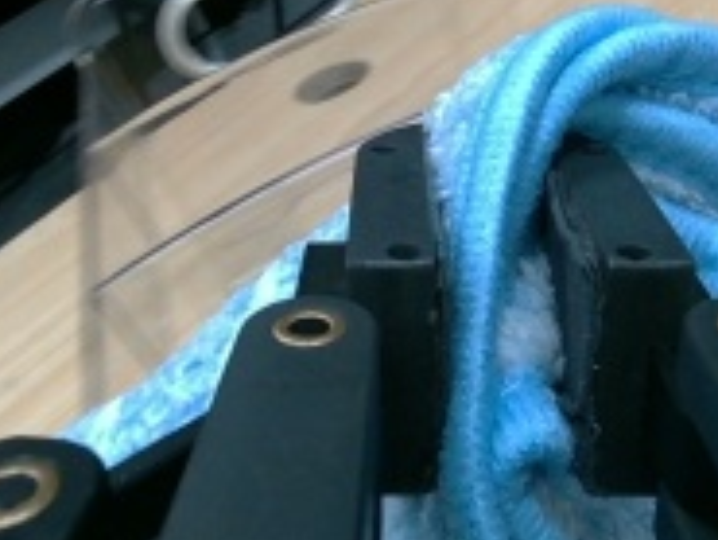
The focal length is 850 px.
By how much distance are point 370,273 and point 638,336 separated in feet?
0.084

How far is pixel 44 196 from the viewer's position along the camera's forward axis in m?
2.056

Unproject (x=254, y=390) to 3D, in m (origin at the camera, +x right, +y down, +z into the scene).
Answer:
(-0.008, 0.009, 0.067)

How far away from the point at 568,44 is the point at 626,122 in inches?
0.59

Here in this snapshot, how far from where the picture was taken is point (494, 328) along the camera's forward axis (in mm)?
87

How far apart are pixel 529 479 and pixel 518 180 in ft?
0.104

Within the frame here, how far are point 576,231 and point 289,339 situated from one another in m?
0.032

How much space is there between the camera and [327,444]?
0.199 ft

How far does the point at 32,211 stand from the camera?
2.023m

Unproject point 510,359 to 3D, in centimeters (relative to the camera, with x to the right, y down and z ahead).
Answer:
(1.6, 0.9, 8.9)

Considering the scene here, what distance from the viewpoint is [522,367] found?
9.0cm

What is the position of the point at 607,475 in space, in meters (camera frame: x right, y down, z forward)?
(0.025, 0.020, 0.083)

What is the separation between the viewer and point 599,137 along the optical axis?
4.04 inches

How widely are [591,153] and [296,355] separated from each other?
1.91 inches

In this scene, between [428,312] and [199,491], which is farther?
[428,312]

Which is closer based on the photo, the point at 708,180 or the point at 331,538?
the point at 331,538

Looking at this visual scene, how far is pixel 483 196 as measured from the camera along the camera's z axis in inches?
3.51

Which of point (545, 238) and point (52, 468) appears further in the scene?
point (545, 238)

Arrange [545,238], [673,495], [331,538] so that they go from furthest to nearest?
1. [545,238]
2. [673,495]
3. [331,538]

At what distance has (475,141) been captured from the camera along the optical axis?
0.092 m

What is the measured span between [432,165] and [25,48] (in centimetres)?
204.7

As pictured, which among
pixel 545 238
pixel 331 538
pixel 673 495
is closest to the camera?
pixel 331 538

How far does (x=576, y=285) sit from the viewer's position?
84 mm
